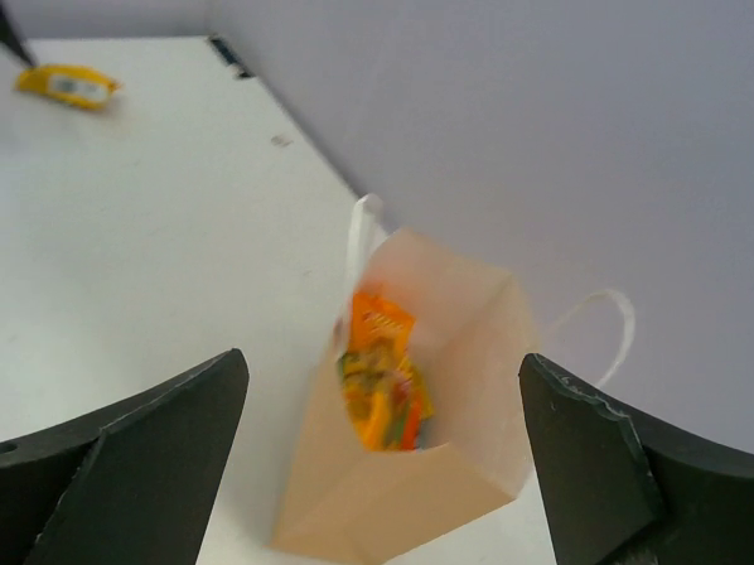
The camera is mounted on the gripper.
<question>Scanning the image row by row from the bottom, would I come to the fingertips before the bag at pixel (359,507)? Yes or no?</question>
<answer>No</answer>
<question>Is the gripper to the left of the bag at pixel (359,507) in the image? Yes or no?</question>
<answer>No</answer>
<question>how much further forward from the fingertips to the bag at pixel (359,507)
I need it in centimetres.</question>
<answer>3.5cm</answer>
